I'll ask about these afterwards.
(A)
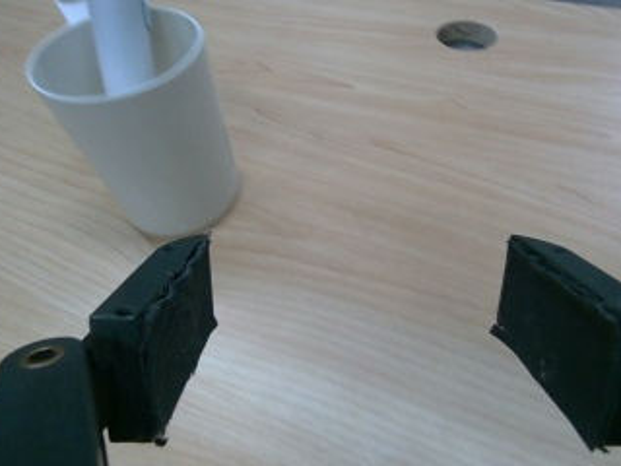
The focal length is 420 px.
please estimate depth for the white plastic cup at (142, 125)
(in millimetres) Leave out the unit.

182

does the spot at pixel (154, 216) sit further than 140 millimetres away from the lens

Yes.

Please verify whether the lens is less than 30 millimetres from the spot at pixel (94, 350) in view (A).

No.

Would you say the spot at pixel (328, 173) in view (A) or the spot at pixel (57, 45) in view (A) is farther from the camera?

spot at pixel (328, 173) in view (A)

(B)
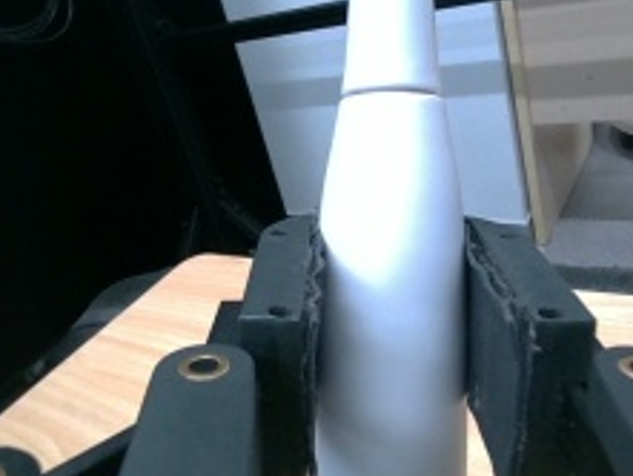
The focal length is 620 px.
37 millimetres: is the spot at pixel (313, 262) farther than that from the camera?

Yes.

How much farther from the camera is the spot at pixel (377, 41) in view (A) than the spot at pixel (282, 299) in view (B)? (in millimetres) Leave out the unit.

281

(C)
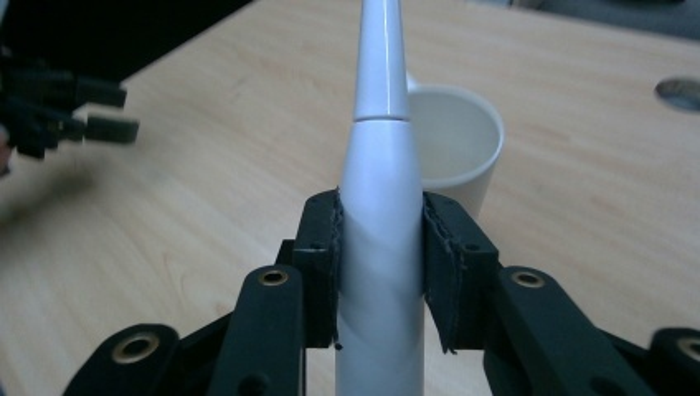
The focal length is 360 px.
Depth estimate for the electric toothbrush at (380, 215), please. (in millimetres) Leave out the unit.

89

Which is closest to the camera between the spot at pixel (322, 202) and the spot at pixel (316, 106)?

spot at pixel (322, 202)

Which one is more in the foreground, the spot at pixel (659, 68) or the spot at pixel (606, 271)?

spot at pixel (606, 271)

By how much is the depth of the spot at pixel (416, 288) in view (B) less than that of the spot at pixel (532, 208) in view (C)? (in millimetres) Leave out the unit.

176

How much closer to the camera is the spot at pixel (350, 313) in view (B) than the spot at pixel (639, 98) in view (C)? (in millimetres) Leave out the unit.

227

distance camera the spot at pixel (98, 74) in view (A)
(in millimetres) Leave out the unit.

215

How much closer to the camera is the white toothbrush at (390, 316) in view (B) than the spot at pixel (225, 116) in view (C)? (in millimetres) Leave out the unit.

298

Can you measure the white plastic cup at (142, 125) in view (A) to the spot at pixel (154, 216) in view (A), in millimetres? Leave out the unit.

62

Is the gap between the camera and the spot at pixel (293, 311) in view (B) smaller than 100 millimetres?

Yes.

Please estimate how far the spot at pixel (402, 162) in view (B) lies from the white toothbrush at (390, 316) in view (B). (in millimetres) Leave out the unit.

24

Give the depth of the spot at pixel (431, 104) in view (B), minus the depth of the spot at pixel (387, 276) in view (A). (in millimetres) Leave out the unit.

-117

